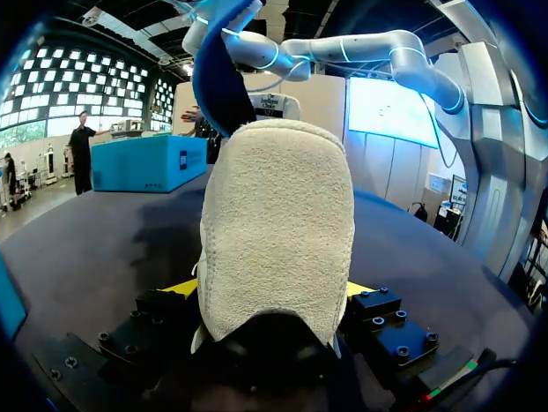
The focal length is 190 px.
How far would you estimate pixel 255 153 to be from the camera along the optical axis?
74mm

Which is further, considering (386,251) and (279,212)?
(386,251)

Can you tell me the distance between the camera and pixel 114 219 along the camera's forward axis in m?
0.234

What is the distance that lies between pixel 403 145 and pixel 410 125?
2.386ft

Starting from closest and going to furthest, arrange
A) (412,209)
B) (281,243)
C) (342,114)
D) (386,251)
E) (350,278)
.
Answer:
(281,243) < (350,278) < (386,251) < (342,114) < (412,209)

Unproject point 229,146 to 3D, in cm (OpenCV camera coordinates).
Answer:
(-1.9, -2.6, 7.6)

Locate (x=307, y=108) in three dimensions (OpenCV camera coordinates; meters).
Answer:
(0.407, -1.192, 2.027)

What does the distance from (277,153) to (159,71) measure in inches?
282.43

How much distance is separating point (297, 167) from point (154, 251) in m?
0.193

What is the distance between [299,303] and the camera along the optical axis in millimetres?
67

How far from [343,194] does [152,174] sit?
450 millimetres

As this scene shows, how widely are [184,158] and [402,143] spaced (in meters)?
2.647

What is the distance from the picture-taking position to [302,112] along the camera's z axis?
2057mm

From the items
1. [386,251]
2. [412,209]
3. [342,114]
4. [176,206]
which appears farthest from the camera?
[412,209]

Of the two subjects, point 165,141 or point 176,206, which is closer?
point 176,206

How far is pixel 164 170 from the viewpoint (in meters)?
0.382

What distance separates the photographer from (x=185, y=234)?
0.229 meters

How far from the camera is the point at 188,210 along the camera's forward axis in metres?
0.313

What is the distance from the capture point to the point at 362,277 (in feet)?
0.564

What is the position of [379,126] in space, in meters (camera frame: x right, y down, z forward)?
(1.119, -0.843, 1.621)

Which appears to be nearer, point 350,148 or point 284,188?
point 284,188

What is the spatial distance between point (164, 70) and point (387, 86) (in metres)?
6.596

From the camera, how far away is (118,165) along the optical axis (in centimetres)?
35.8
